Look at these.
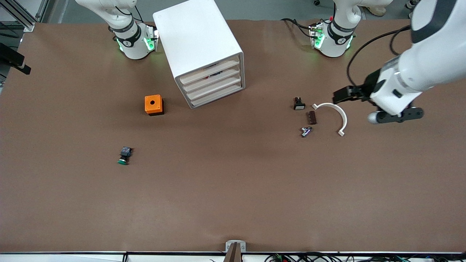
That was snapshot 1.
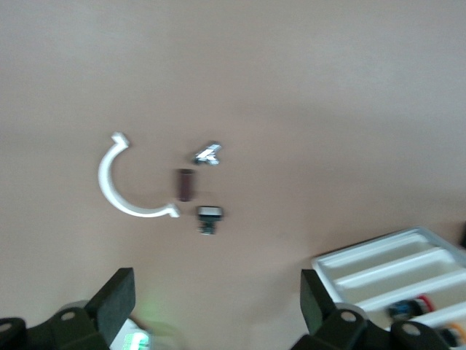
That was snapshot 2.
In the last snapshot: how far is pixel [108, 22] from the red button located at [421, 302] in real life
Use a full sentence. The 3D distance between the red button located at [421, 302] and pixel [108, 22] comes to 76.5 cm.
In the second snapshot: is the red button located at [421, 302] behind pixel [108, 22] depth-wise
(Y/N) Y
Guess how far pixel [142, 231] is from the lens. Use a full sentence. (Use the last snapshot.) The range from the camera to pixel [142, 231] is 60.9 cm.
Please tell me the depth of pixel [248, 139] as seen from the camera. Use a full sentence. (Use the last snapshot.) Along the camera's viewing axis, pixel [248, 139] is 56.1 cm out.
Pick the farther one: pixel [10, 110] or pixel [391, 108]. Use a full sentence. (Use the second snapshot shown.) Between pixel [10, 110] and pixel [391, 108], the one lying at greater depth is pixel [391, 108].
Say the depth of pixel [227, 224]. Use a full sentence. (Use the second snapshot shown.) Relative to the camera, pixel [227, 224] sits at a depth of 62.7 cm.
